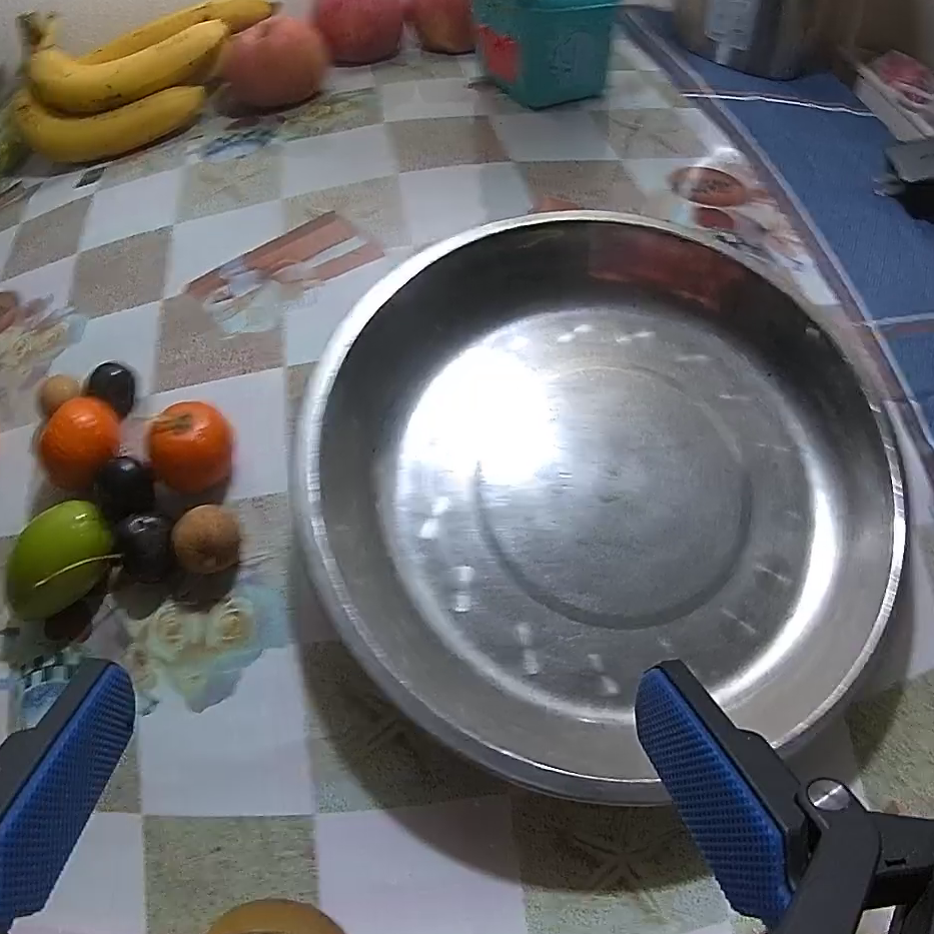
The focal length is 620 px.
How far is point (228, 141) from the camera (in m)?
0.356
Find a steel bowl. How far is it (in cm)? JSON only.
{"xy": [586, 451], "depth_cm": 23.2}
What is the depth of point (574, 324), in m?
0.257
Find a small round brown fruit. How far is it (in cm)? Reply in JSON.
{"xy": [208, 533], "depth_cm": 21.6}
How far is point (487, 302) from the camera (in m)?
0.256
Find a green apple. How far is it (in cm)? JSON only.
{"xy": [58, 561], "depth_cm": 21.0}
